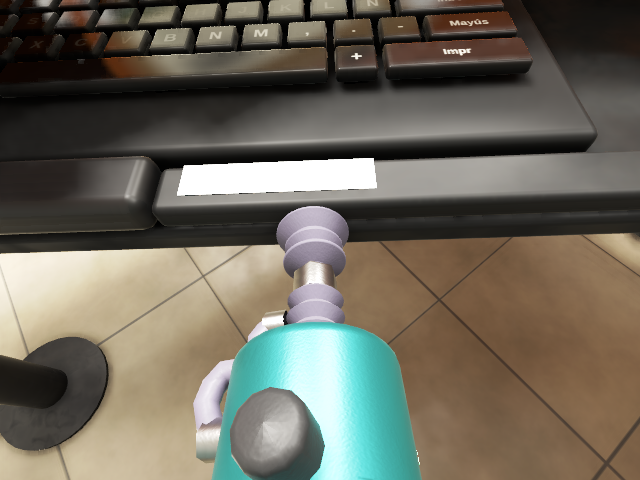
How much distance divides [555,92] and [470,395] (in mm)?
705

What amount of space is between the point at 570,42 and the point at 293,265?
175mm

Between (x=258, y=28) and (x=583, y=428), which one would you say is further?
(x=583, y=428)

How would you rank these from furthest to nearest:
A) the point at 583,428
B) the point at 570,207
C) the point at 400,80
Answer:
the point at 583,428, the point at 400,80, the point at 570,207

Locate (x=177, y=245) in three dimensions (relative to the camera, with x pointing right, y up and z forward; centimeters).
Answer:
(-5.3, -0.2, 12.8)

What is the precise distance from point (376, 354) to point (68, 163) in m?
0.117

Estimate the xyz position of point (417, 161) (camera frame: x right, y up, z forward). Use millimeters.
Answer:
(33, 27, 118)

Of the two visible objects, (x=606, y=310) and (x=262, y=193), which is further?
(x=606, y=310)

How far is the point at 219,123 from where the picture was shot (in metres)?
0.129

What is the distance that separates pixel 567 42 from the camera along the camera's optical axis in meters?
0.166

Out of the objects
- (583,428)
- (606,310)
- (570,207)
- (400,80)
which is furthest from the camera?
(606,310)

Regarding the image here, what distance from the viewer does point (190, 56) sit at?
0.137 metres

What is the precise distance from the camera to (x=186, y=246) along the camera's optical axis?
12.9 cm

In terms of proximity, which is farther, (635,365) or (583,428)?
(635,365)

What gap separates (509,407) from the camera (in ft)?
2.231

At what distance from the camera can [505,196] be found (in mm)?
110

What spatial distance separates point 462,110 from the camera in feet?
0.417

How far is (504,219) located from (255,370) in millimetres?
97

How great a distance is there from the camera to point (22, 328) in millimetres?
804

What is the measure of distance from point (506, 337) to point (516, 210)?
750mm

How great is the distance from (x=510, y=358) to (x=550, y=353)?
0.085m

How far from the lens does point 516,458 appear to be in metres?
0.638

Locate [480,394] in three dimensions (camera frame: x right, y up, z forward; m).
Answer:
(0.321, -0.309, 0.694)
